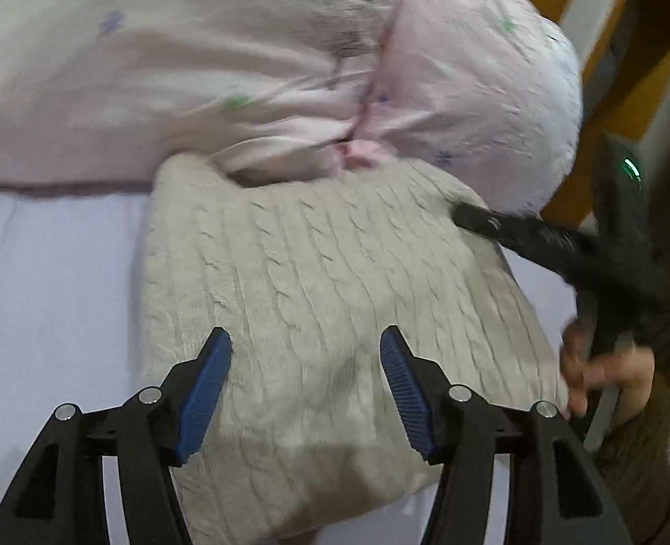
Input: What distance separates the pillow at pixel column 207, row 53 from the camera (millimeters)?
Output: The z-distance from the camera to the pillow at pixel column 207, row 53 is 191 millimeters.
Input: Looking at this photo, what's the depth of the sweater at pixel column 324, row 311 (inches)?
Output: The depth of the sweater at pixel column 324, row 311 is 6.2 inches.
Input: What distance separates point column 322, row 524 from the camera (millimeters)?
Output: The range from the camera to point column 322, row 524 is 110 millimeters.
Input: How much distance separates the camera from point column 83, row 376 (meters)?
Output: In this image, the depth of point column 83, row 376 is roughly 0.137 meters.
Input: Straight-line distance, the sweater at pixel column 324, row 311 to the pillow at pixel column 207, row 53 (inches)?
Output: distance from the sweater at pixel column 324, row 311 to the pillow at pixel column 207, row 53 is roughly 8.7 inches
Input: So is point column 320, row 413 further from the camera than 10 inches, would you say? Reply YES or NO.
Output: NO
